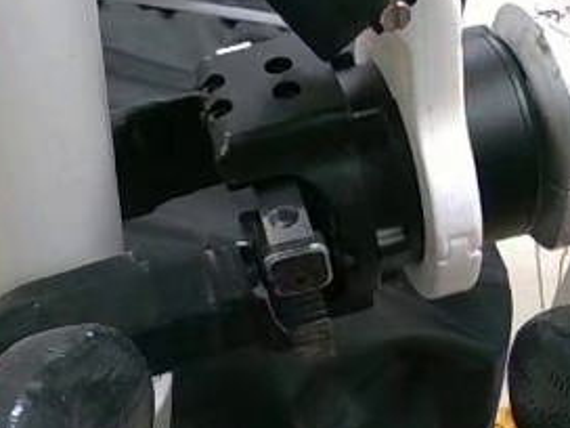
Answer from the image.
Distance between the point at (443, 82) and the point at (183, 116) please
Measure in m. Somewhere around 0.062 metres.
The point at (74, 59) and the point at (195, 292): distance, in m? Close to 0.052 metres.
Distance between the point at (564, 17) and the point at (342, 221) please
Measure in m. Straight line: 0.067 metres.
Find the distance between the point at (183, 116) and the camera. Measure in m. Roughly 0.197 metres from the viewpoint.
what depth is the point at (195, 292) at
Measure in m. The depth is 0.170 metres.
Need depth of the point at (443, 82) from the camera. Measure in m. About 0.167 metres.
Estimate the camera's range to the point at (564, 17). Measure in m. About 0.189 metres from the camera.
